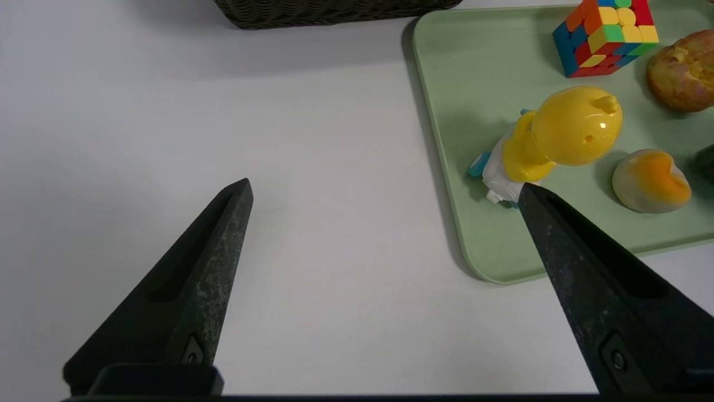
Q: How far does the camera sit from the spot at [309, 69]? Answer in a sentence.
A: The depth is 33.4 cm.
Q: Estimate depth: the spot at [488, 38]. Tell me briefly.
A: Looks like 36.9 cm.
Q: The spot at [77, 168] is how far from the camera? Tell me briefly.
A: About 28.4 cm.
